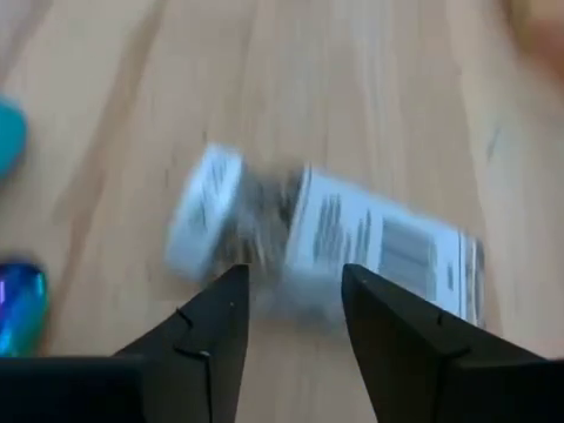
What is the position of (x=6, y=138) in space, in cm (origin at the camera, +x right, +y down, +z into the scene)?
(-9.8, -2.6, 12.8)

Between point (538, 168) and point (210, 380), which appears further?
point (538, 168)

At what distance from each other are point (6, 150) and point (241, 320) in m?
0.107

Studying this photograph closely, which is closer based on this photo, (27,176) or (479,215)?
(27,176)

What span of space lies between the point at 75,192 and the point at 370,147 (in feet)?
0.465

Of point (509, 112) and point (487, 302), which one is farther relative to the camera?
point (509, 112)

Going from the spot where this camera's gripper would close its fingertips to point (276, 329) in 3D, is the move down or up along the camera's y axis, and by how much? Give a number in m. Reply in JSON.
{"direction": "down", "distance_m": 0.026}

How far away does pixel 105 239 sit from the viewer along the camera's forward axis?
134mm

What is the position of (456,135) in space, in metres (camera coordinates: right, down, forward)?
(0.103, -0.045, 0.231)

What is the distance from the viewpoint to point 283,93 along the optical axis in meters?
0.196

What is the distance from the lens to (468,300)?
0.127m

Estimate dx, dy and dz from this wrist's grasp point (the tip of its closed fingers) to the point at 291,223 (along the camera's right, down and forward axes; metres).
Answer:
(-0.001, -0.015, 0.003)

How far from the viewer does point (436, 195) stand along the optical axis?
0.671 ft

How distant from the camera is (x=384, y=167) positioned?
7.85 inches

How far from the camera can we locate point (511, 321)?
18.7 centimetres

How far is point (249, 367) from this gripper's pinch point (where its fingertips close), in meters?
0.047

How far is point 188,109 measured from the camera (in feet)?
0.559

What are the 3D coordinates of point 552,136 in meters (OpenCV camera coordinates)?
(0.183, -0.051, 0.268)

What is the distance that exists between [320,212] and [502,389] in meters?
0.076

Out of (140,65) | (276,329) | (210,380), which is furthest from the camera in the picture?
(140,65)

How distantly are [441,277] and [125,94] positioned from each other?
0.475 feet

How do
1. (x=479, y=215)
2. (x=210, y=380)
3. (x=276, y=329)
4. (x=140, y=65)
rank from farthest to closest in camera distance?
(x=479, y=215)
(x=140, y=65)
(x=276, y=329)
(x=210, y=380)

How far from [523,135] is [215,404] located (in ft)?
0.884

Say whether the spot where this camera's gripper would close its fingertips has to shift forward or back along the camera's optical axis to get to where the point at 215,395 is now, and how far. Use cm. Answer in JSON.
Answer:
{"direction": "back", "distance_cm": 4.8}

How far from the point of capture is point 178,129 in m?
0.164

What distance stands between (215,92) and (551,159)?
0.222 metres

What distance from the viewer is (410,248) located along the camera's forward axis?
0.126m
